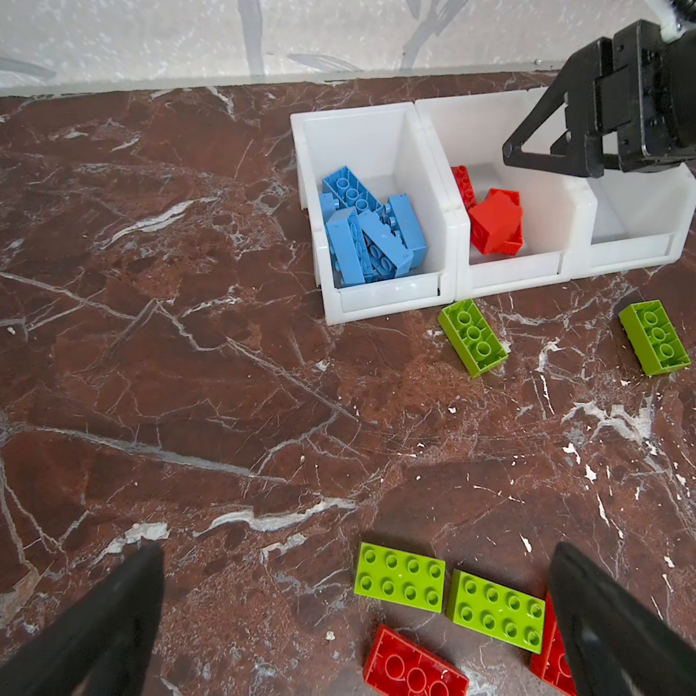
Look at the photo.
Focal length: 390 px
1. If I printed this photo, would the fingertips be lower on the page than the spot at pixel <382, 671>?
no
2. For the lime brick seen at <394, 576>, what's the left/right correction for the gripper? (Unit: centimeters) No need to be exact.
right by 3 centimeters
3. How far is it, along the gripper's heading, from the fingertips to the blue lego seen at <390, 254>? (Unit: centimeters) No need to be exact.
roughly 28 centimeters
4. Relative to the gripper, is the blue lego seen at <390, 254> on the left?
no
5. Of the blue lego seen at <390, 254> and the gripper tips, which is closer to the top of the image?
the blue lego seen at <390, 254>
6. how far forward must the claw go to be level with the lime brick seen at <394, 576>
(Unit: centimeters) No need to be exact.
roughly 12 centimeters
